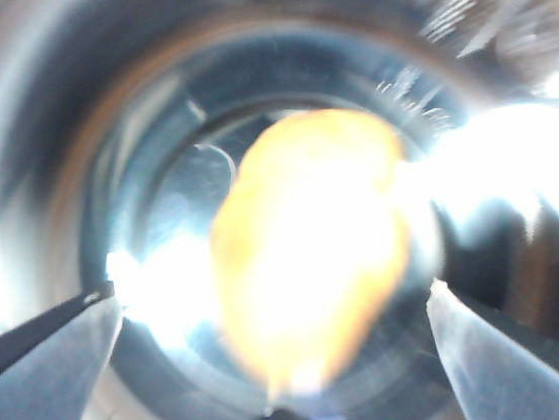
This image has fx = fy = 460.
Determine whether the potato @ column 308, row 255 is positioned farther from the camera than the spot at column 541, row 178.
nope

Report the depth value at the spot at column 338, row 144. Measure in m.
0.133

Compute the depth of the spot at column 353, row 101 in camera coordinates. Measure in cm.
18.8

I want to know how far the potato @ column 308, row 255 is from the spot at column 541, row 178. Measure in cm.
8.5

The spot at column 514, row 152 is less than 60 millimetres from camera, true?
nope

